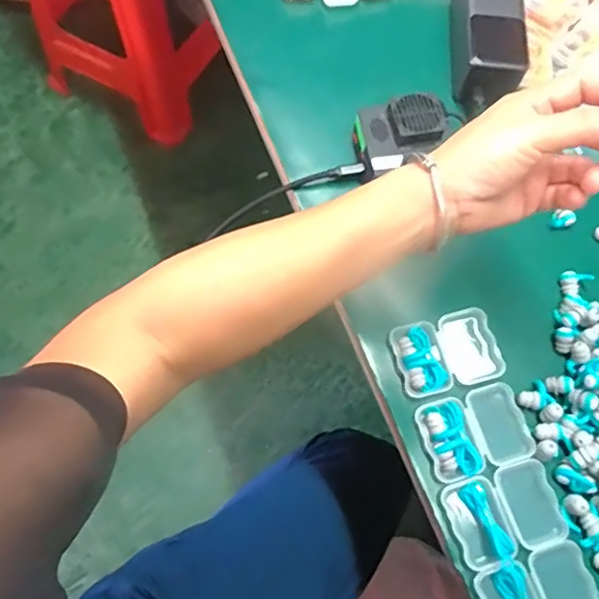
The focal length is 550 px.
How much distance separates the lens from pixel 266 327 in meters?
0.34

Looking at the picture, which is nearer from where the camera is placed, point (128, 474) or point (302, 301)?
point (302, 301)

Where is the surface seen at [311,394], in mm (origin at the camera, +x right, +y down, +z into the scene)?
(24, 197, 1145)

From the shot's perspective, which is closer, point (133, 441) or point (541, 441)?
point (541, 441)

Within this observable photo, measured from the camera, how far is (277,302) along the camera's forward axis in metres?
0.33

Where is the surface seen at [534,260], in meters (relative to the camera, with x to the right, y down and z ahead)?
(0.245, -0.040, 0.578)

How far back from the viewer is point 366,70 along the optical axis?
0.54m

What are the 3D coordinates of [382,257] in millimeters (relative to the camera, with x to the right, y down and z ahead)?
(50, -25, 334)

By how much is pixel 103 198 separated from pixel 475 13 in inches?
40.76

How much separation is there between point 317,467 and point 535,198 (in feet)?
1.22

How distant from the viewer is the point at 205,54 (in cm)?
125.4

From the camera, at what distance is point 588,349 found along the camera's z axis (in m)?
0.41

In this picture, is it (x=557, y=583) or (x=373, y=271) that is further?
(x=557, y=583)

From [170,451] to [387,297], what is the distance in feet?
2.15

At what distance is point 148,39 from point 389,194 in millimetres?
1069

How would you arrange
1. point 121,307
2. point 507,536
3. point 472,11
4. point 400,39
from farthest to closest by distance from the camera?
point 400,39, point 472,11, point 507,536, point 121,307

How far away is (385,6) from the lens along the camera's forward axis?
558 mm

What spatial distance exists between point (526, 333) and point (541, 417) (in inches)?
7.08

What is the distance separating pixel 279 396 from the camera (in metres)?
1.14

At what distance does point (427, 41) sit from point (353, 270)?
13.13 inches

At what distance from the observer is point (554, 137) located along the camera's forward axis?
0.992 feet

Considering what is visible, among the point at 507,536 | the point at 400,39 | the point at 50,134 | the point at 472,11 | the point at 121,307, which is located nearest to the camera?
the point at 121,307

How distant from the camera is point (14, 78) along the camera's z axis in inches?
57.08
